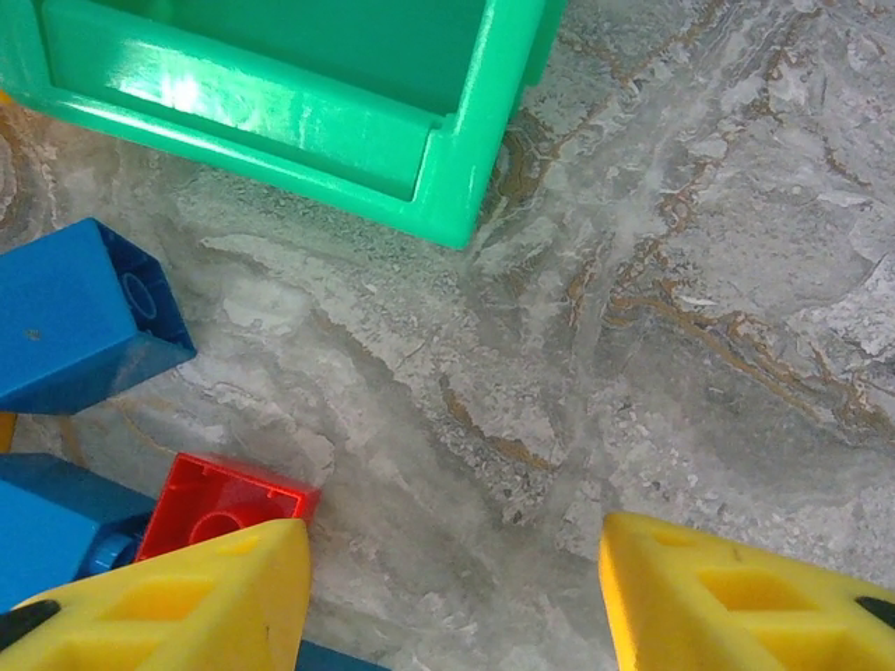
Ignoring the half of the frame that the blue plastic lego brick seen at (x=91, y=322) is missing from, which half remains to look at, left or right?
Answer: Left
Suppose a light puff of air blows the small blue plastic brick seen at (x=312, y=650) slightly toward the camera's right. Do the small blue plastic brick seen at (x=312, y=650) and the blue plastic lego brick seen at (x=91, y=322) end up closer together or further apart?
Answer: Further apart
